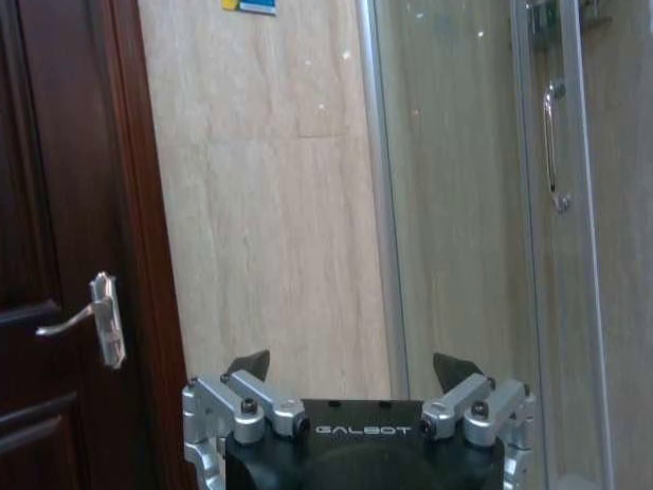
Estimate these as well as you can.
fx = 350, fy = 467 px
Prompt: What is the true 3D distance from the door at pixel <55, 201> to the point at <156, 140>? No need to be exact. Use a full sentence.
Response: The Euclidean distance from the door at pixel <55, 201> to the point at <156, 140> measures 22 cm.

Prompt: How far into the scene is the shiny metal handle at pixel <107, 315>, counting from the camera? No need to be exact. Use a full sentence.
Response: From the lens, the shiny metal handle at pixel <107, 315> is about 71 cm away.

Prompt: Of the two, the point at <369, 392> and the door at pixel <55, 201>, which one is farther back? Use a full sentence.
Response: Comparing the door at pixel <55, 201> and the point at <369, 392>, the more distant object is the point at <369, 392>.

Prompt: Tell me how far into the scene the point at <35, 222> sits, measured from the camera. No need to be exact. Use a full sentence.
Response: The camera is separated from the point at <35, 222> by 67 cm.

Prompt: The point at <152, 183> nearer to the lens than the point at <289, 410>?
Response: no

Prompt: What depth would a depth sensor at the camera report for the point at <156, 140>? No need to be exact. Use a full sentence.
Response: Looking through the camera, the point at <156, 140> is about 66 cm away.

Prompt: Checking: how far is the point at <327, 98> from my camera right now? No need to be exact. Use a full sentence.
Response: Measured from the camera, the point at <327, 98> is 85 cm away.

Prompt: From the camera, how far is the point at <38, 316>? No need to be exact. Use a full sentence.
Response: In this image, the depth of the point at <38, 316> is roughly 67 cm.

